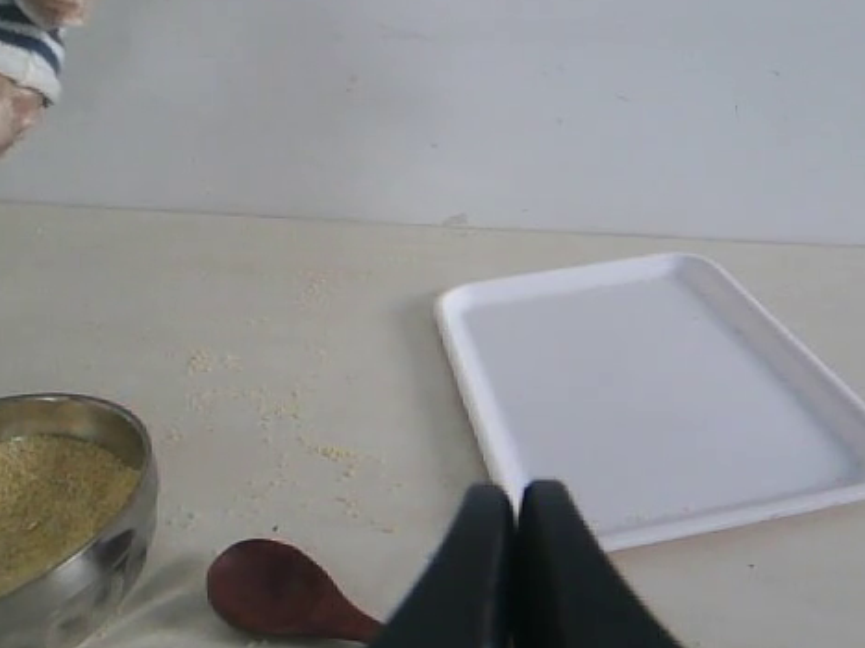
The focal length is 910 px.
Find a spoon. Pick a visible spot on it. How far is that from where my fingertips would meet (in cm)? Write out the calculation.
Where the fingertips would meet: pixel (516, 546), depth ≈ 12.0 cm
Spoon: pixel (275, 589), depth ≈ 37.5 cm
Ahead = object depth - fingertip depth = 37.5 - 12.0 = 25.5 cm
Right of the fingertips ≈ -10.0 cm
Down from the fingertips ≈ 8.5 cm
Distance = √(ahead² + right² + down²) = √(25.5² + (-10.0)² + 8.5²) = 28.7 cm
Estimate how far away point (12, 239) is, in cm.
72.9
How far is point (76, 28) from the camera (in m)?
0.704
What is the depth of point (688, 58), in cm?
62.0
